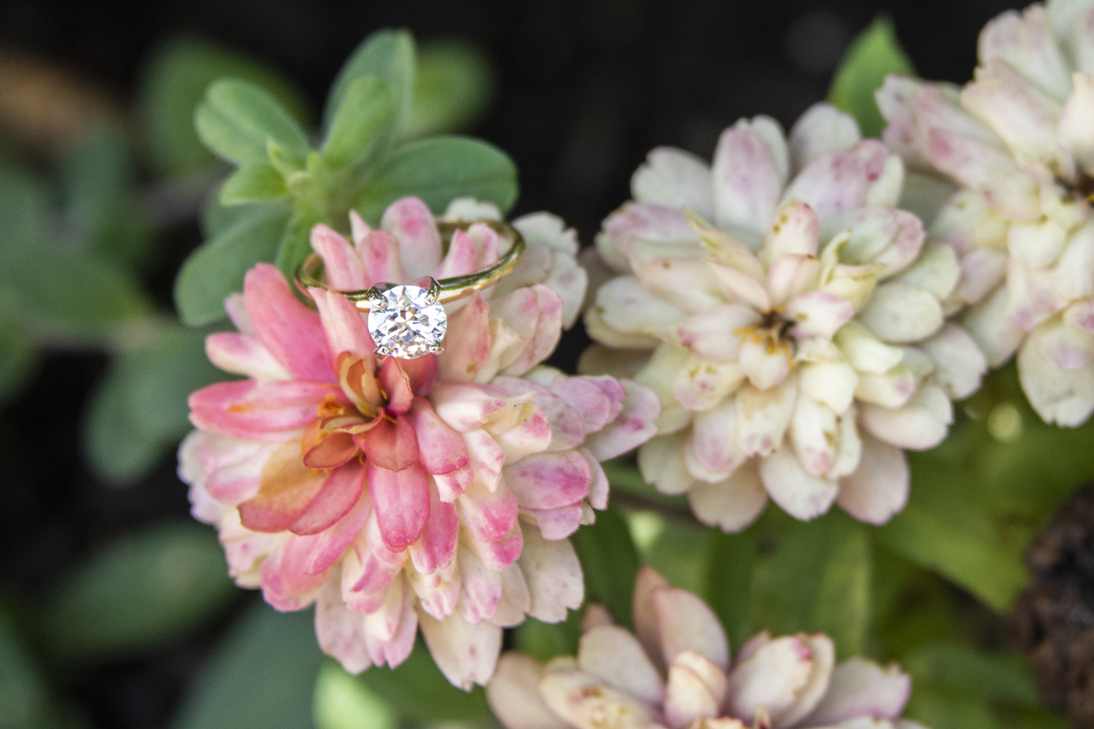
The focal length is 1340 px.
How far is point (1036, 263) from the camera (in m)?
0.122
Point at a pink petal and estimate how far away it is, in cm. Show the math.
Pixel: (258, 407)
Opposite edges: (190, 413), (340, 398)
Apparent size = √((340 − 190)² + (413 − 398)²) = 151 px
Actual size ≈ 1.3 cm
Distance = focal length × actual size ÷ apparent size = 1340 × 1.3 ÷ 151 = 11.5 cm
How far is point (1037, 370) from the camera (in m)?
0.126
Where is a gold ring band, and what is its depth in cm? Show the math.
Pixel: (444, 286)
Opposite edges: (300, 288), (523, 251)
Apparent size = √((523 − 300)² + (288 − 251)²) = 226 px
Actual size ≈ 2.0 cm
Distance = focal length × actual size ÷ apparent size = 1340 × 2.0 ÷ 226 = 11.9 cm
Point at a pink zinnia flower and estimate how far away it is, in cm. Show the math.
Pixel: (409, 450)
Opposite edges: (376, 663), (426, 208)
Apparent size = √((426 − 376)² + (663 − 208)²) = 458 px
Actual size ≈ 4.0 cm
Distance = focal length × actual size ÷ apparent size = 1340 × 4.0 ÷ 458 = 11.7 cm
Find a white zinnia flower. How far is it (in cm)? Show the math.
Pixel: (779, 321)
Opposite edges: (723, 133), (851, 514)
Apparent size = √((851 − 723)² + (514 − 133)²) = 402 px
Actual size ≈ 3.7 cm
Distance = focal length × actual size ÷ apparent size = 1340 × 3.7 ÷ 402 = 12.3 cm
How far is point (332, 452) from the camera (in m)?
0.116
